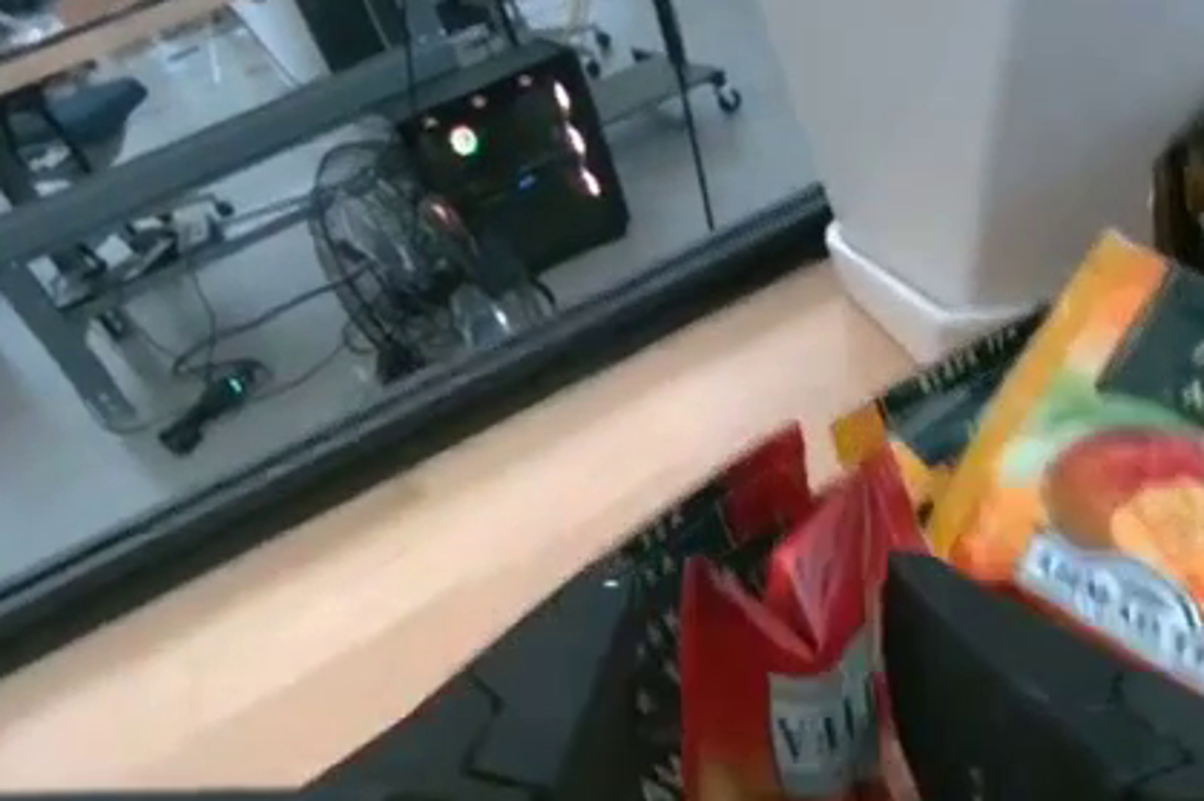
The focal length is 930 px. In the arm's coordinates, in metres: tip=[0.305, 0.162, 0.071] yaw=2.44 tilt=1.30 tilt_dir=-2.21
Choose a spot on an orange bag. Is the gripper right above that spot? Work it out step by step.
Orange bag: at (1191, 512)
Going straight down, the gripper lands: below the image
Offset right in the image ≈ 0.063 m
Offset up in the image ≈ 0.026 m
Image right, in the arm's axes = (cos(yaw), sin(yaw)) = (cos(2.44), sin(2.44)) = (-0.764, 0.645)
Image up, in the arm's axes = (-sin(yaw), cos(yaw)) = (-0.645, -0.764)
Move = offset right × image right + offset up × image up = 0.063 × (-0.764, 0.645) + 0.026 × (-0.645, -0.764) = (-0.065, 0.021) m
New position = tip + move = (0.305, 0.162) + (-0.065, 0.021) = (0.240, 0.183) m
Distance to move = √((-0.065)² + 0.021²) = 0.068 m
Lined up (within 0.02 m)? 0.068 ≥ 0.02, so no
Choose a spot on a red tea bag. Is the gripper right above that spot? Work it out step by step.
Red tea bag: at (817, 667)
Going straight down, the gripper lands: below the image
Offset right in the image ≈ 0.006 m
Offset up in the image ≈ -0.013 m (measured parallel to the ground, though from here the point appears above the landing spot)
Image right, in the arm's axes = (cos(yaw), sin(yaw)) = (cos(2.44), sin(2.44)) = (-0.764, 0.645)
Image up, in the arm's axes = (-sin(yaw), cos(yaw)) = (-0.645, -0.764)
Move = offset right × image right + offset up × image up = 0.006 × (-0.764, 0.645) + (-0.013) × (-0.645, -0.764) = (0.004, 0.014) m
New position = tip + move = (0.305, 0.162) + (0.004, 0.014) = (0.309, 0.176) m
Distance to move = √(0.004² + 0.014²) = 0.015 m
Lined up (within 0.02 m)? 0.015 < 0.02, so yes
